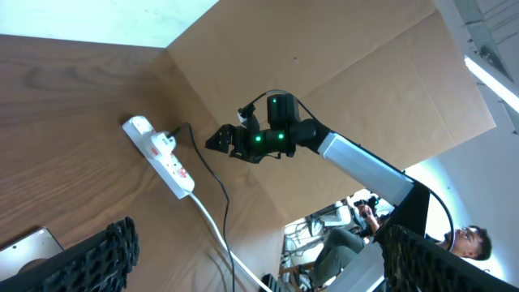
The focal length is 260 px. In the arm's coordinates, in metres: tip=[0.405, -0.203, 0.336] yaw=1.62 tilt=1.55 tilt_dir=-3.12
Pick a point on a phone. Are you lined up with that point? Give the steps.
Phone: pixel (38, 246)
Where the gripper would land if it went straight down: below the image
Gap right in the image ≈ -0.016 m
Gap up in the image ≈ 0.155 m
Image right, in the arm's axes = (cos(yaw), sin(yaw)) = (cos(1.62), sin(1.62)) = (-0.049, 0.999)
Image up, in the arm's axes = (-sin(yaw), cos(yaw)) = (-0.999, -0.049)
Move = gap right × image right + gap up × image up = -0.016 × (-0.049, 0.999) + 0.155 × (-0.999, -0.049) = (-0.154, -0.024) m
New position = tip + move = (0.405, -0.203) + (-0.154, -0.024) = (0.251, -0.227) m
Length of the move = √((-0.154)² + (-0.024)²) = 0.156 m
Lined up (within 0.02 m)? 0.156 ≥ 0.02, so no
